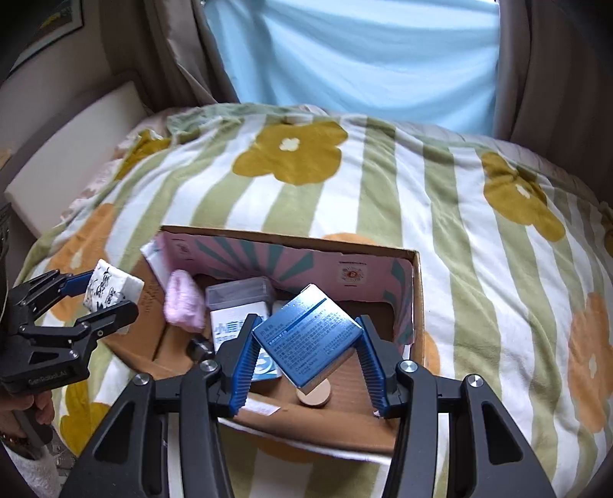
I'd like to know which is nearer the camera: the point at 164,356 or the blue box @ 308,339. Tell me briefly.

The blue box @ 308,339, I think.

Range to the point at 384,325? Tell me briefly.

About 25.8 cm from the camera.

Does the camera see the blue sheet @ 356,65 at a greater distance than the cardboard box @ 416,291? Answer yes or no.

yes

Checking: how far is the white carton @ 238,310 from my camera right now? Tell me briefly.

25.2 cm or so.

